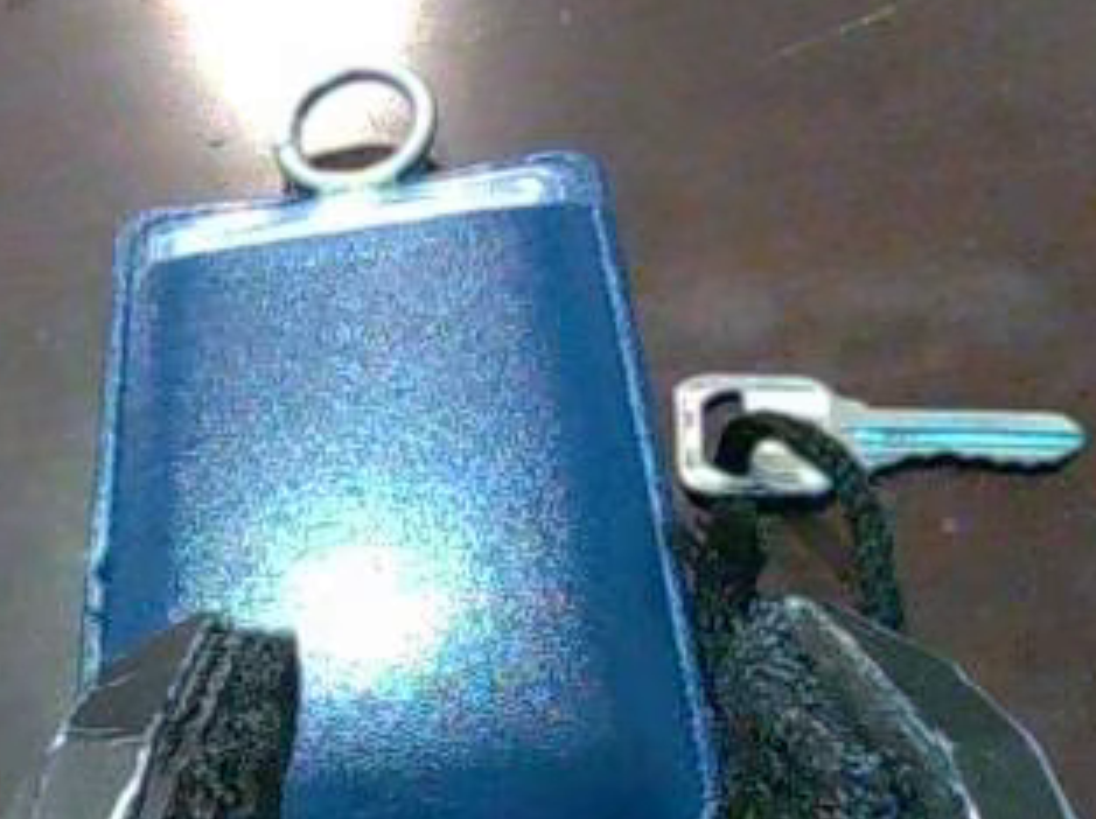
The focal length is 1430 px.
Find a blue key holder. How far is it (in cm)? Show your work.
Position in the image: (379, 435)
Endpoints: (93, 555), (657, 448)
Apparent span = sqrt((657 - 93)^2 + (555 - 448)^2) = 574 px
Real span ≈ 6.8 cm
Depth = focal length * real span / apparent span = 1430 * 6.8 / 574 = 16.9 cm
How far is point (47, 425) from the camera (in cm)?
18.9
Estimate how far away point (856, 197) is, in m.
0.190
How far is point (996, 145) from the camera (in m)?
0.192
